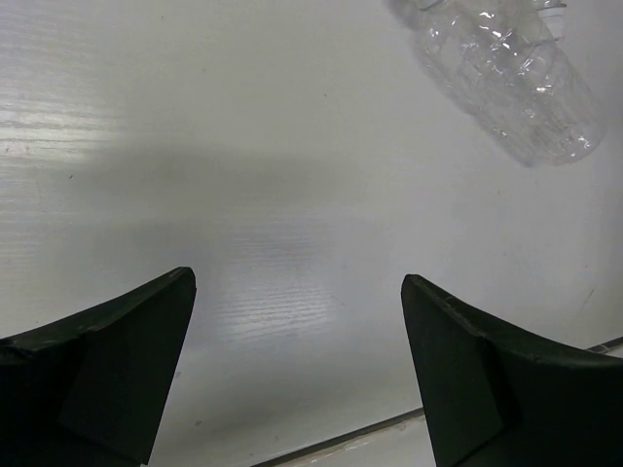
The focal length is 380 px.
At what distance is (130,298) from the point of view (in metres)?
0.11

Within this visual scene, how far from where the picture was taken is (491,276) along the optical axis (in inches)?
14.25

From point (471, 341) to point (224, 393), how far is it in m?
0.20

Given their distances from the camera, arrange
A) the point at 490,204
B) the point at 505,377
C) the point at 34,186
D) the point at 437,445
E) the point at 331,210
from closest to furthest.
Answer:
the point at 505,377, the point at 437,445, the point at 34,186, the point at 331,210, the point at 490,204

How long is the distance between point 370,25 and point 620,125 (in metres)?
0.36

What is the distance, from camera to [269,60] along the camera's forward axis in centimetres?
22.9

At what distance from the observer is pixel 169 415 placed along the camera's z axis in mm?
234

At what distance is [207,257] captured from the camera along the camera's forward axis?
0.753ft

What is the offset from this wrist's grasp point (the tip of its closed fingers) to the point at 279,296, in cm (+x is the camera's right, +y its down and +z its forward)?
(-1.5, 2.3, 10.8)

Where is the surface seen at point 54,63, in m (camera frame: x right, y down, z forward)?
(-0.122, -0.083, 0.180)

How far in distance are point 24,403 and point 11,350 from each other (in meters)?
0.01

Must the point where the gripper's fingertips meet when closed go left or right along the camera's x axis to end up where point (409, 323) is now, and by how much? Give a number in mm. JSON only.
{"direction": "right", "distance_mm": 41}

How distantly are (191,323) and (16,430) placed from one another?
0.17 meters

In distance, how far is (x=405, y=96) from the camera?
0.28 meters

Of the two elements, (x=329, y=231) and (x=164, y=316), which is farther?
(x=329, y=231)

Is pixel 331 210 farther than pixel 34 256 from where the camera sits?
Yes

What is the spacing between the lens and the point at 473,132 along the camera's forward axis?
32.0 centimetres

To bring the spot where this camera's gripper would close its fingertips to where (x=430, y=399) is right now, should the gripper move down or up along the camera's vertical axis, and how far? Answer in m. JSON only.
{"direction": "down", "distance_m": 0.032}

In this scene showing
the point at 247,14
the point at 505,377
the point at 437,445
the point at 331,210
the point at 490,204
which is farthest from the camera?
the point at 490,204

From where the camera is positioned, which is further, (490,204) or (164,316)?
(490,204)

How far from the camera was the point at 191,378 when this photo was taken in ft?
0.78

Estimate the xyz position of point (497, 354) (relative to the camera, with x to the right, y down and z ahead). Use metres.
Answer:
(0.036, 0.023, 0.074)

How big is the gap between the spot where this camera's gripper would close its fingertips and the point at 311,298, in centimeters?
12.3

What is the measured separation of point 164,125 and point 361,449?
11.17 inches

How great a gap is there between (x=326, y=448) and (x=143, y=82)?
28.4 cm

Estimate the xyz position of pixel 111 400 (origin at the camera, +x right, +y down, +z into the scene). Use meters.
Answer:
(-0.047, 0.039, 0.090)

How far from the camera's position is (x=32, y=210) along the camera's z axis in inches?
7.26
